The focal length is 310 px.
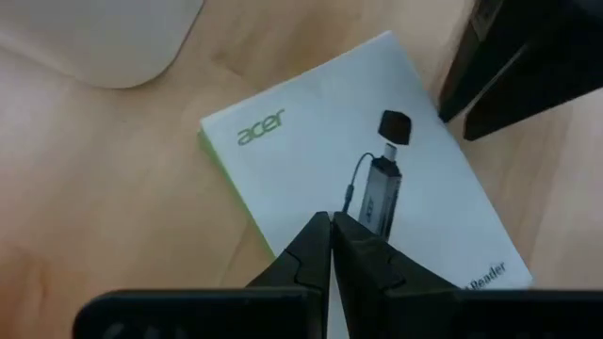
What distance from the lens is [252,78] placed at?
12.2 centimetres

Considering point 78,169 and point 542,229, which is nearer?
point 78,169

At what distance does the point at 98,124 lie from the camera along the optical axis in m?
0.112

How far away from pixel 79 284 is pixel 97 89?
7.1 centimetres

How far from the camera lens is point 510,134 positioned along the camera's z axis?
13.8cm

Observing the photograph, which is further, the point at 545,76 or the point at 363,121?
the point at 363,121

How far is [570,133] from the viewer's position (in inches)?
5.62

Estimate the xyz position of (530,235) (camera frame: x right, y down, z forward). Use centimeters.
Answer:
(10.2, 2.9, 13.6)

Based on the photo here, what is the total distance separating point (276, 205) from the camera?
0.118 metres

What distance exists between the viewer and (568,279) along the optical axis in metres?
0.137

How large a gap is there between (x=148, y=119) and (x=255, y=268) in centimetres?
7.0

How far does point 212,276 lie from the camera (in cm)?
11.4

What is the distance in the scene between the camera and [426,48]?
0.134 meters

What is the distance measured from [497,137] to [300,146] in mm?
90

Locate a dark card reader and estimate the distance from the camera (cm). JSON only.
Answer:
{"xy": [378, 184], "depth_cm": 12.3}

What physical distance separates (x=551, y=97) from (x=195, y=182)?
0.123m

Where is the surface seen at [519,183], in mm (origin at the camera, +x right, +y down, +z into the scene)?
(98, 5, 137)
